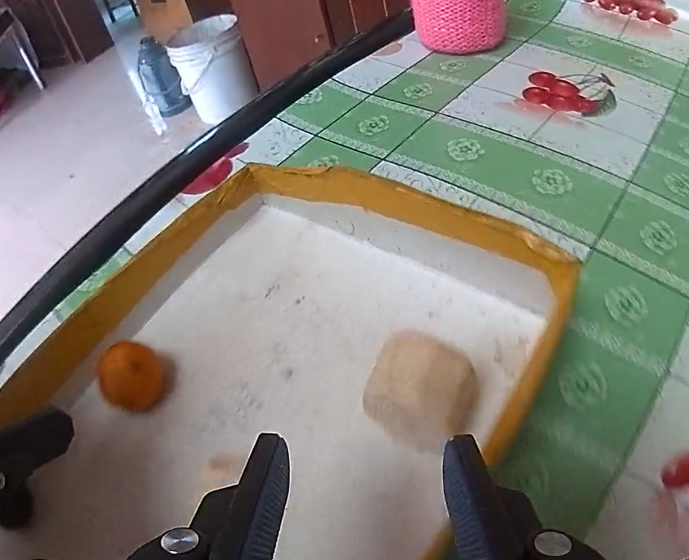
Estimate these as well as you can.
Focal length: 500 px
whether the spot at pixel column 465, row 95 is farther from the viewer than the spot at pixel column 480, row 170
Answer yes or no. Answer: Yes.
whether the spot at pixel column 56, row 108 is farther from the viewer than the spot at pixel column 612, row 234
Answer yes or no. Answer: Yes.
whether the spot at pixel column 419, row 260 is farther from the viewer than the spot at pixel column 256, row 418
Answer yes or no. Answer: Yes.
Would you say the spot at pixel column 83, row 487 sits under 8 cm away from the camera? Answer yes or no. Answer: No.
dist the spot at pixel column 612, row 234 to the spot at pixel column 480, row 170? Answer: 8 cm.
